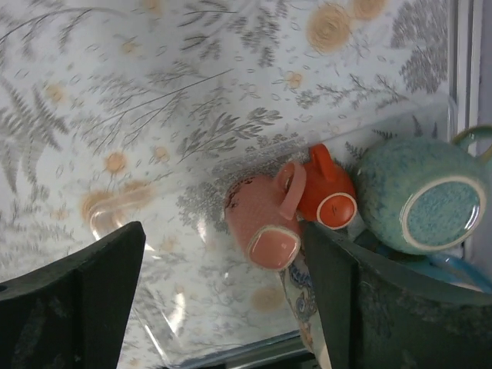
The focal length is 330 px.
Q: If this image were rotated 180 degrees, which side of the gripper would the orange mug located at x=327, y=207 be on, left or right?
A: left
Q: Tapping the teal glazed mug located at x=422, y=181 on its left side as the camera sees it: will that move the teal glazed mug located at x=422, y=181 away from the handle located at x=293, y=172?
A: yes
Q: Pulling a string tight with the teal glazed mug located at x=422, y=181 as the anchor and the handle as the far end, which way does it stretch in the image, left or right?
A: left
Q: Coming at the orange mug located at x=327, y=207 from the side opposite the gripper: is that from the right or left in the image?
A: right
